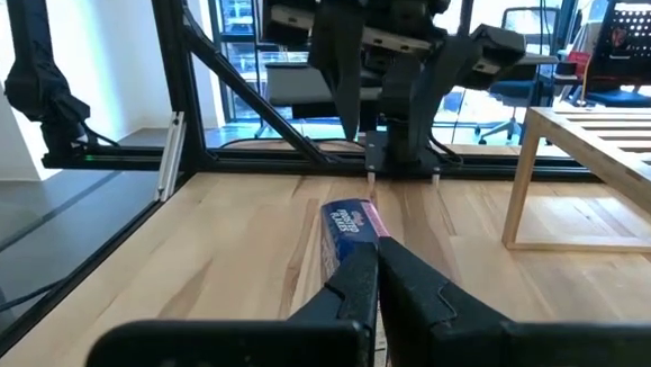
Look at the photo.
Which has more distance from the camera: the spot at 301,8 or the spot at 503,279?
The spot at 503,279.
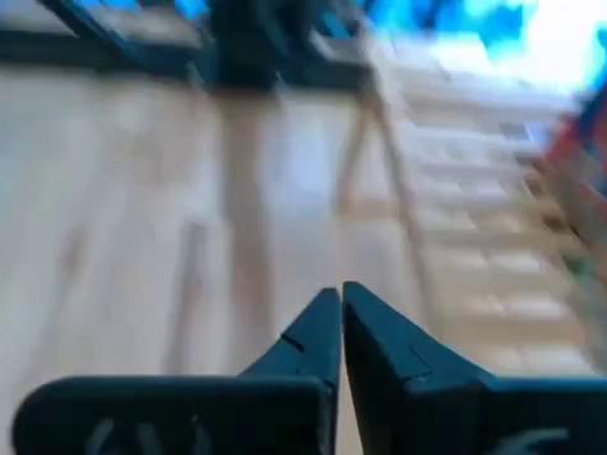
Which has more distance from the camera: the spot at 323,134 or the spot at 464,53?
The spot at 323,134.
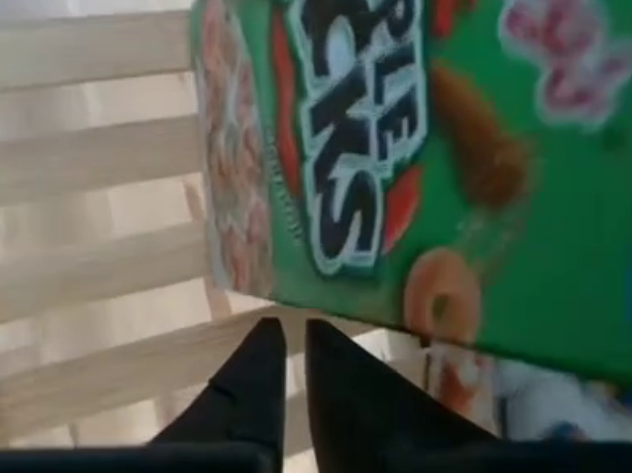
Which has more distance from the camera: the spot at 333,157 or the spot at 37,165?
The spot at 37,165.
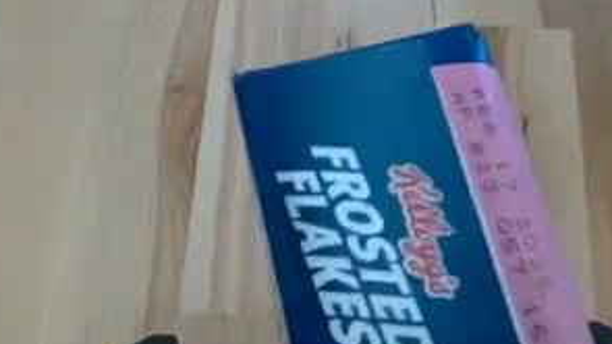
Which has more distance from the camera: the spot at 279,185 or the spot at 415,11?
The spot at 415,11.
